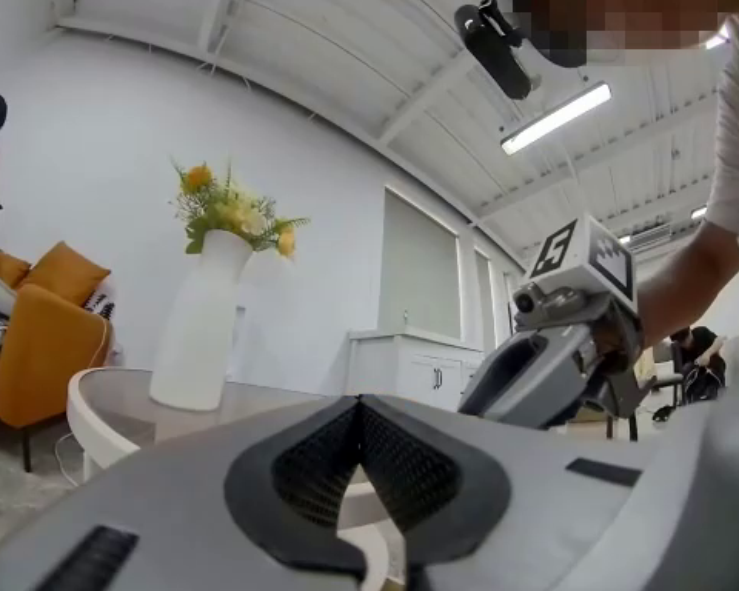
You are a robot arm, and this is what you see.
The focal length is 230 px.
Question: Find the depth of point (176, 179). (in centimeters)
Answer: approx. 108.0 cm

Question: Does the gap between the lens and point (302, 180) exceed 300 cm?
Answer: no

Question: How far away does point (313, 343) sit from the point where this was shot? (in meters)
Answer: approx. 1.470 m

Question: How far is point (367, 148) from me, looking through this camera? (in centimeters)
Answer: approx. 230.4 cm

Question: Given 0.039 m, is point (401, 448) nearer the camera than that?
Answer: no

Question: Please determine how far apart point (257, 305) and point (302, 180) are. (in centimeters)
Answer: approx. 106.5 cm

